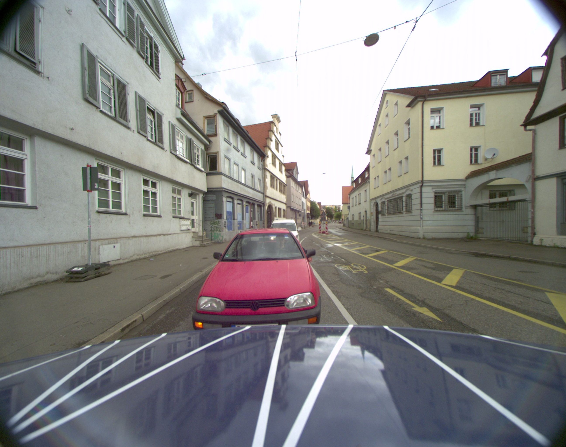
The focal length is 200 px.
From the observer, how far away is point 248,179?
63.1ft

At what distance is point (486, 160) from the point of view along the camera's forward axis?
48.2 feet

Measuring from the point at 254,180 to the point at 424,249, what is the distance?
1607cm

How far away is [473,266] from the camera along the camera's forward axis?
711cm

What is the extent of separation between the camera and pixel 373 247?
12.3 m

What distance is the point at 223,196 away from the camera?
14206 mm

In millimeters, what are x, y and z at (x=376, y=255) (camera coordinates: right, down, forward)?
(4334, 1410, 9332)

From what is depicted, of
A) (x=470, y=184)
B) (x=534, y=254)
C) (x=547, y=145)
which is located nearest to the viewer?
(x=534, y=254)

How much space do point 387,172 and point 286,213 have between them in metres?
16.9

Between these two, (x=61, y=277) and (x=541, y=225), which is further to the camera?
(x=541, y=225)

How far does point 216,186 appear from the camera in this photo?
14.2m

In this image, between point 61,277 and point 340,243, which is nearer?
point 61,277

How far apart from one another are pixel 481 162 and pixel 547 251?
828 centimetres

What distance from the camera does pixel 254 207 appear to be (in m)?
21.0

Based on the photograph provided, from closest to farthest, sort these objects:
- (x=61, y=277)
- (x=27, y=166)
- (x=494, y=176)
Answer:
(x=27, y=166) < (x=61, y=277) < (x=494, y=176)

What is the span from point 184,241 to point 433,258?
487 inches

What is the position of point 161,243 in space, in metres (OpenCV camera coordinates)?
(-5.61, 0.83, 9.08)

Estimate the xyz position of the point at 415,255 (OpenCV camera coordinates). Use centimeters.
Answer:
(628, 144, 953)

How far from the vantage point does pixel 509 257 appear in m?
8.44

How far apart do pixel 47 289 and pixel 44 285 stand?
0.12 meters

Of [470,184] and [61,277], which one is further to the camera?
[470,184]

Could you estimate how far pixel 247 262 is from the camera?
4.28 meters

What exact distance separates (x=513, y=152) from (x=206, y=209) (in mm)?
22638
